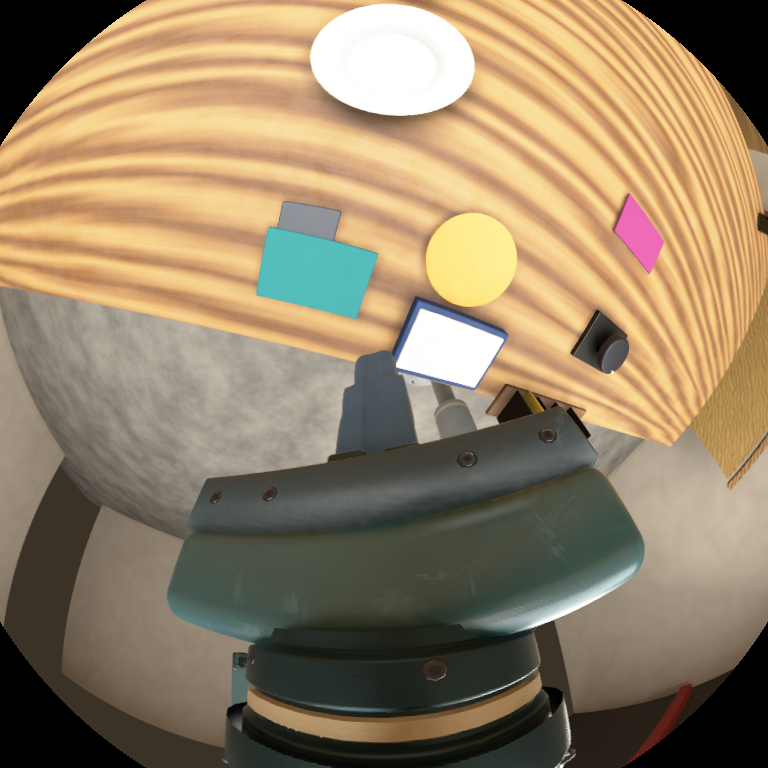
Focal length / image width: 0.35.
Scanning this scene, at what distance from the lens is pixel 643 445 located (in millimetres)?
2094

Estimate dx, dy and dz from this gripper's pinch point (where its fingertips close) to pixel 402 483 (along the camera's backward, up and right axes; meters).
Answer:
(0.095, -0.031, 0.008)

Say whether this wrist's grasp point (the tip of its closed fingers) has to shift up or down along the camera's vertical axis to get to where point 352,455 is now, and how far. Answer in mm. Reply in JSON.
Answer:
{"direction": "down", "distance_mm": 31}

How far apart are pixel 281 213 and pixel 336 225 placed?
0.193ft

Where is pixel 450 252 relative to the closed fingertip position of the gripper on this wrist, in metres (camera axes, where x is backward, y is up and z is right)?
(-0.107, 0.130, 0.074)

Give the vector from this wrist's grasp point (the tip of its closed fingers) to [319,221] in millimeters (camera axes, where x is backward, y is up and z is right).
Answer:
(-81, 153, -61)

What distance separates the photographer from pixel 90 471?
5.956 ft

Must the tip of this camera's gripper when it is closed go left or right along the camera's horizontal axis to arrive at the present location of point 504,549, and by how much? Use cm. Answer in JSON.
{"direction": "right", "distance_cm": 2.4}

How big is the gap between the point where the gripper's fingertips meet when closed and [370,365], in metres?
0.02

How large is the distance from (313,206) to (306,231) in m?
0.03

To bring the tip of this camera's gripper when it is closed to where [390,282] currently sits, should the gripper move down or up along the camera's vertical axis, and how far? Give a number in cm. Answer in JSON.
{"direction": "up", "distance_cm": 10.2}

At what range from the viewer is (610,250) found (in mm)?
256

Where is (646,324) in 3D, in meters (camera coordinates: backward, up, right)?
(-0.331, 0.111, 0.490)

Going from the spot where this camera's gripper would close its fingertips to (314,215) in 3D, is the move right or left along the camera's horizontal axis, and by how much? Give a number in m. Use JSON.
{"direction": "left", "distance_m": 0.065}

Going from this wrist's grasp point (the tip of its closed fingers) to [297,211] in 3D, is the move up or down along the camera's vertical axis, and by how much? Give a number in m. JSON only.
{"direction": "up", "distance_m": 0.162}

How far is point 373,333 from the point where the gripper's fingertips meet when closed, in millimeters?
178

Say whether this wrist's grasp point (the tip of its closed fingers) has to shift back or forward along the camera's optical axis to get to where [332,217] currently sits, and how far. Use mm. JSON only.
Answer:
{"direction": "forward", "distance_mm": 80}

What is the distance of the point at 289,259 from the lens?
0.827 ft

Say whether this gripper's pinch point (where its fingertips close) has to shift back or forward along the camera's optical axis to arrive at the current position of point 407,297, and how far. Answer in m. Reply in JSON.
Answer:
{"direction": "forward", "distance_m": 0.145}
